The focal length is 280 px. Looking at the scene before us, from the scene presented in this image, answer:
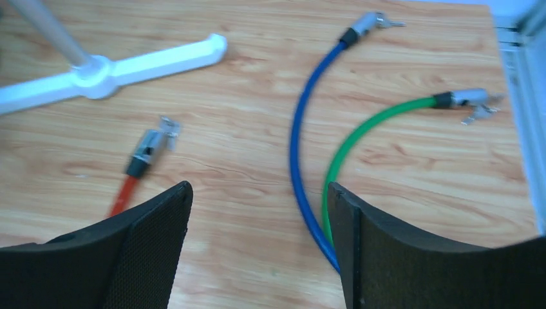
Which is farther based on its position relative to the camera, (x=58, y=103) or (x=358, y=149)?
(x=58, y=103)

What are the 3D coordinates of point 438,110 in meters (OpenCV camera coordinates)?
(0.214, -0.054, 0.351)

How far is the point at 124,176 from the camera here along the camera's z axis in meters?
0.337

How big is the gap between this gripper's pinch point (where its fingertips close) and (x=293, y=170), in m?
0.172

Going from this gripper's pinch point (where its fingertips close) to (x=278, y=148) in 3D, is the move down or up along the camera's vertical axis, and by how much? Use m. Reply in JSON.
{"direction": "up", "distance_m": 0.025}

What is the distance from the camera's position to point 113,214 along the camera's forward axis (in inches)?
12.42

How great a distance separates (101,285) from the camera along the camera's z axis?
69 mm

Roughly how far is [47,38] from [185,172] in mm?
218

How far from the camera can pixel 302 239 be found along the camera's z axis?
297 mm

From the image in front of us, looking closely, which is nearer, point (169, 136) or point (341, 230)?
point (341, 230)

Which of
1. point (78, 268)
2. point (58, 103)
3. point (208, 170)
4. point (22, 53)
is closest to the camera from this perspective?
point (78, 268)

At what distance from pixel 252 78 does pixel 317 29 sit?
0.434 ft

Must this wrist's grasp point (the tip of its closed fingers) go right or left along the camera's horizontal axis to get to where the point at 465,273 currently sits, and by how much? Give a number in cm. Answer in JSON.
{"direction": "right", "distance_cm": 4.0}

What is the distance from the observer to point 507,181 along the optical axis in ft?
1.016

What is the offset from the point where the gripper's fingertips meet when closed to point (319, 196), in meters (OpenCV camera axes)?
(0.061, 0.030, 0.166)

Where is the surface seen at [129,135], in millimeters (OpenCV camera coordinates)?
(-185, -23, 362)

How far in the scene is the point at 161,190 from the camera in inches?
12.91

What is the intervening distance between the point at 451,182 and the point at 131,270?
0.337 metres

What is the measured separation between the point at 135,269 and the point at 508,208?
0.368 m

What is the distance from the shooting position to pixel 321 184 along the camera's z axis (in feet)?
1.052

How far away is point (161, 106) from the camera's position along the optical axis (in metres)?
0.378

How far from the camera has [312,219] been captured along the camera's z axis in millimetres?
290

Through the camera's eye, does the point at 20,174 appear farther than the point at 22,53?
No

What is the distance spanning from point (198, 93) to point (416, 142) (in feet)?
0.952

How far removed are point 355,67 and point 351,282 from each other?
34.0 cm

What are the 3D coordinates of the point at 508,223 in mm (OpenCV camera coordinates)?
(253, 75, 291)

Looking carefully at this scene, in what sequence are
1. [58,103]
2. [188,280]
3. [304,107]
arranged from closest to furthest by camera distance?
[188,280], [304,107], [58,103]
